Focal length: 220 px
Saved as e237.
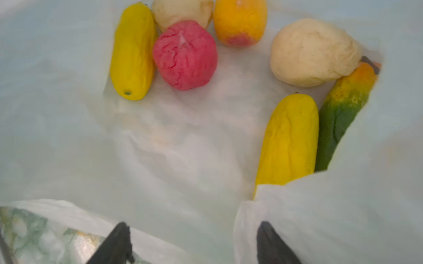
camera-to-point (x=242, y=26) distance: 24.7 cm
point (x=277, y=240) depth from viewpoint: 8.7 cm
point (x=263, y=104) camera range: 26.5 cm
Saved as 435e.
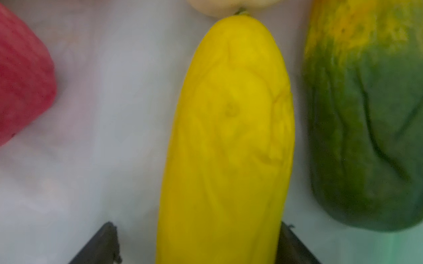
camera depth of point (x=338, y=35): 8.8 cm
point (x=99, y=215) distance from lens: 10.8 cm
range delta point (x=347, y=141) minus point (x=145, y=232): -2.1 cm
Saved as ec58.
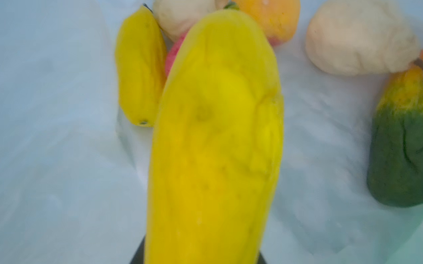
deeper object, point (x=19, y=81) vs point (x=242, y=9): point (x=19, y=81)
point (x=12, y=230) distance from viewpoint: 20.4 cm
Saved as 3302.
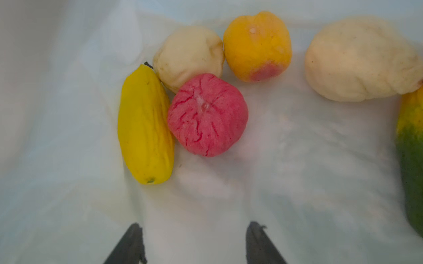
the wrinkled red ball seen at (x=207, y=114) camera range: 18.0 cm
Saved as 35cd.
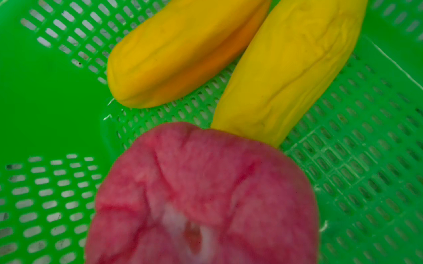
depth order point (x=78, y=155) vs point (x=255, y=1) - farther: point (x=78, y=155)
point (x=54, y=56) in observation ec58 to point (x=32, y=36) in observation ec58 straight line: 5.1 cm
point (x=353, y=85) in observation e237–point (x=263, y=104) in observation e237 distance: 8.6 cm
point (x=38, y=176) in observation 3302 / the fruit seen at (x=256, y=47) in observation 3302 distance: 27.8 cm
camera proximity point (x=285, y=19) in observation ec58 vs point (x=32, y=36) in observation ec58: point (x=285, y=19) in observation ec58
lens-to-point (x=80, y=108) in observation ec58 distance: 23.4 cm
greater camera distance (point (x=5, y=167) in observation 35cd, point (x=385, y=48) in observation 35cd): point (x=385, y=48) in observation 35cd
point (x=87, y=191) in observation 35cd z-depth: 14.5 cm
